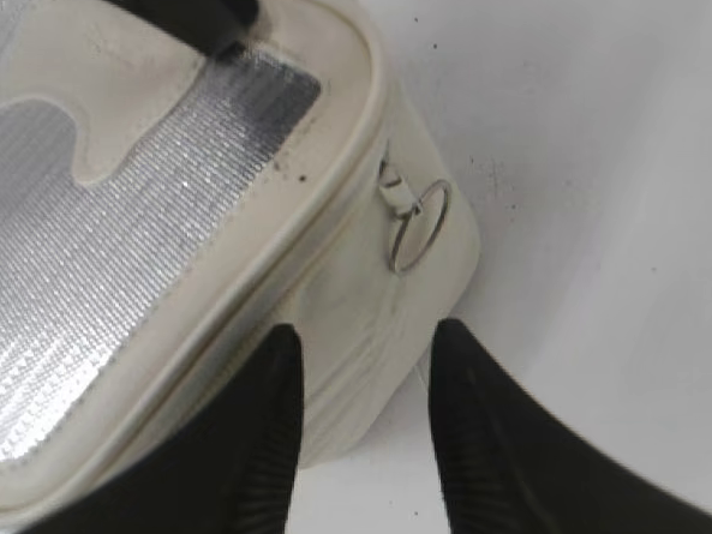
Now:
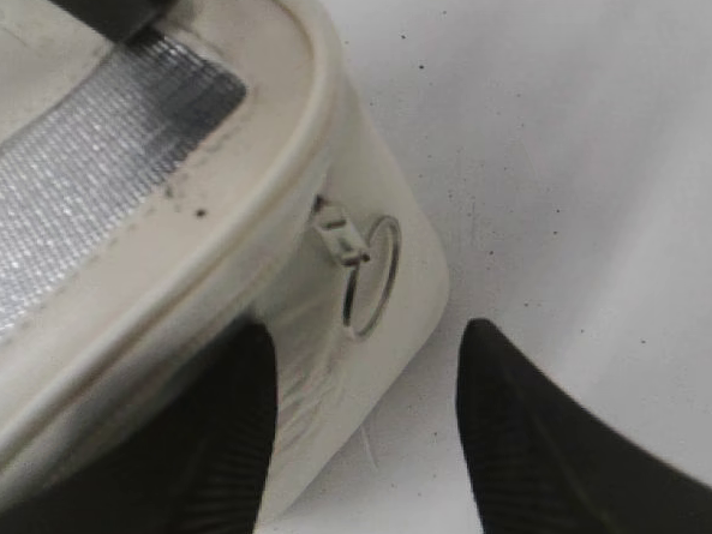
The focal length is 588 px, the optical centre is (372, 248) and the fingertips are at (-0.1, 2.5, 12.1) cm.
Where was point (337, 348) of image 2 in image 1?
[397, 291]
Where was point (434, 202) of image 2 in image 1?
[458, 166]
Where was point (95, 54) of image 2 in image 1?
[194, 67]
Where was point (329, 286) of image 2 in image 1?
[386, 236]
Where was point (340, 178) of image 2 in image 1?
[396, 146]
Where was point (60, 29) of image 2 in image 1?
[158, 49]
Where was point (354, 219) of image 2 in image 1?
[408, 179]
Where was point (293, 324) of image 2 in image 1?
[362, 269]
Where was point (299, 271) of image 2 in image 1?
[368, 222]
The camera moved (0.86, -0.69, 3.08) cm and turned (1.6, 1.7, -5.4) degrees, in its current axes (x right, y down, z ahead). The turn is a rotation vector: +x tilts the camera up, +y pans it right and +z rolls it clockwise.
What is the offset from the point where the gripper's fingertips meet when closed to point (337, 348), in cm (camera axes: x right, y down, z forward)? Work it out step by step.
Match in image 1: (397, 291)
Lens distortion: small
Corrected for the turn = (397, 291) rotated by (-1.6, -1.7, 5.4) degrees = (375, 309)
Parallax in y = 309 − 348 = -39 px
Pixels from centre = 309 − 248 = 61 px
Depth = (focal length × move down − pixels from centre × move ahead) / parallax = (588 × (-0.69) − 61 × 3.08) / (-39) = (-405.72 − 187.88) / (-39) = -593.6 / (-39) = 15.2 cm
Right of the camera = (x − centre x) × depth / focal length = (337 − 372) × 15.2 / 588 = -0.9 cm
Down from the camera = (y − centre y) × depth / focal length = (348 − 248) × 15.2 / 588 = 2.6 cm
From the fingertips = (right, down, depth) − fingertips = (-0.9, 2.6, 15.2) − (-0.1, 2.5, 12.1) = (-0.8, 0.1, 3.1) cm
Between the fingers? no
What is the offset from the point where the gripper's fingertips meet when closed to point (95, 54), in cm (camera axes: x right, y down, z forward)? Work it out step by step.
Match in image 1: (194, 67)
Lens distortion: small
Corrected for the turn = (194, 67) rotated by (-1.6, -1.7, 5.4) degrees = (194, 67)
Parallax in x = 194 − 95 = 99 px
Pixels from centre = 194 − 372 = -178 px
Depth = (focal length × move right − pixels from centre × move ahead) / parallax = (588 × 0.86 − (-178) × 3.08) / 99 = (505.68 − (-548.24)) / 99 = 1053.92 / 99 = 10.6 cm
Right of the camera = (x − centre x) × depth / focal length = (95 − 372) × 10.6 / 588 = -5.0 cm
Down from the camera = (y − centre y) × depth / focal length = (54 − 248) × 10.6 / 588 = -3.5 cm
From the fingertips = (right, down, depth) − fingertips = (-5.0, -3.5, 10.6) − (-0.1, 2.5, 12.1) = (-4.9, -6.0, -1.5) cm
Between the fingers? no
